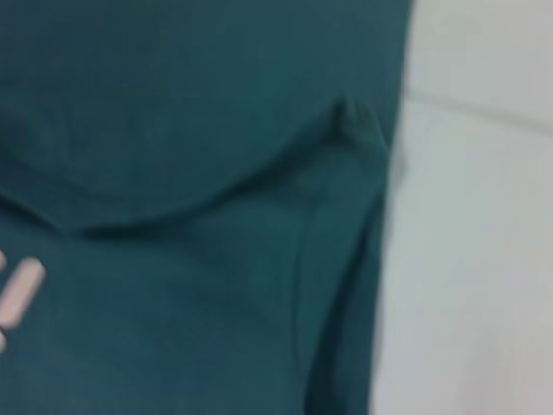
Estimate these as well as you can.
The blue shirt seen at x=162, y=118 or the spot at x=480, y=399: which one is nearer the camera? the spot at x=480, y=399
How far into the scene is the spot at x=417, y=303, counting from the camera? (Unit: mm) ~311 mm
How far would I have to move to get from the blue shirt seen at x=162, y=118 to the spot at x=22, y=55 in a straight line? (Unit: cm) ~10.5 cm
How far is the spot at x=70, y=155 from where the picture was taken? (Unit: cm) ~34.9 cm
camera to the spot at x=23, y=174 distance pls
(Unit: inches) ~13.5 in
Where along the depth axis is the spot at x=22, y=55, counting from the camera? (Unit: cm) ~38.6 cm
